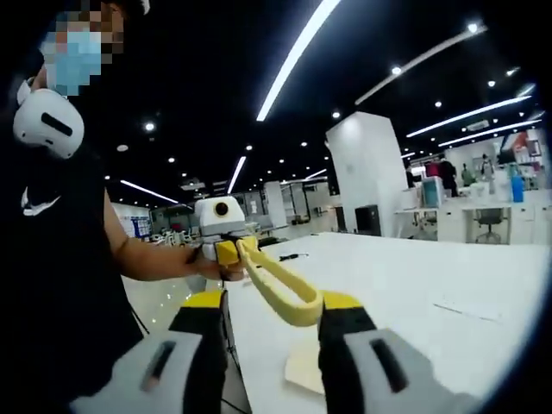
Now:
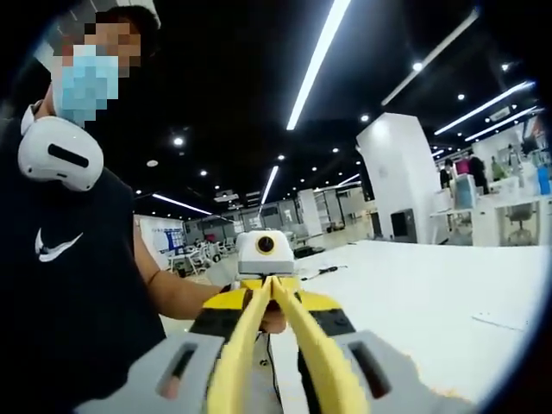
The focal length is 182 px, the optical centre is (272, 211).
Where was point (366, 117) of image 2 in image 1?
[338, 114]
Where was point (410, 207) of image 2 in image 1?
[375, 203]
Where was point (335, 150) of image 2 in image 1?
[303, 144]
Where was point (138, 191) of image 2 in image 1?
[107, 177]
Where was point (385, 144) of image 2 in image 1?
[355, 141]
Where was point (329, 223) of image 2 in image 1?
[294, 216]
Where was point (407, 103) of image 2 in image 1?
[381, 105]
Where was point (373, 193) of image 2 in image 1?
[338, 188]
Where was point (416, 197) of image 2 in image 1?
[382, 194]
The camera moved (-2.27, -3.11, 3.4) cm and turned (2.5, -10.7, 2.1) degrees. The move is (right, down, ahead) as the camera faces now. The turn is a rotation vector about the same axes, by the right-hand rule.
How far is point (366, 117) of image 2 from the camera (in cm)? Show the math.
Same point in image 1: (338, 114)
Lens distortion: too large to triangulate
Depth by eye ≈ 262.9 cm
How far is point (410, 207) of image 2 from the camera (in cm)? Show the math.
Same point in image 1: (375, 203)
Lens distortion: too large to triangulate
Depth by eye ≈ 226.5 cm
